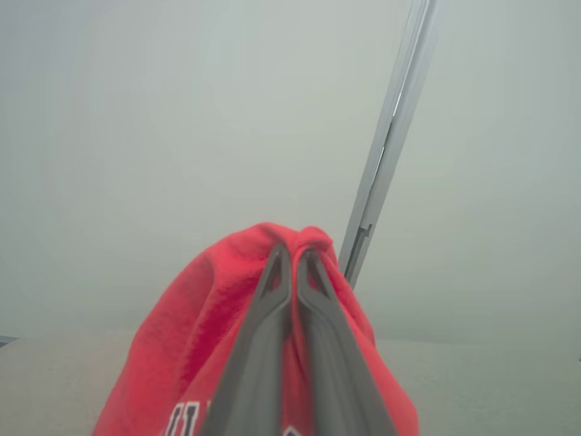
<question>How far is the point at [471, 399] from where the picture was taken?
A: 415 millimeters
B: 275 millimeters</question>
<answer>A</answer>
<question>Estimate depth: the point at [2, 373].
A: 160 millimeters
B: 327 millimeters
C: 671 millimeters
D: 78 millimeters</question>
<answer>B</answer>
<question>Is the point at [256, 212] out past 300 millimeters from the camera?
A: Yes
B: No</question>
<answer>A</answer>
<question>Estimate the true distance between the point at [59, 356] and the point at [2, 373].
A: 55 millimeters
B: 31 millimeters</question>
<answer>A</answer>
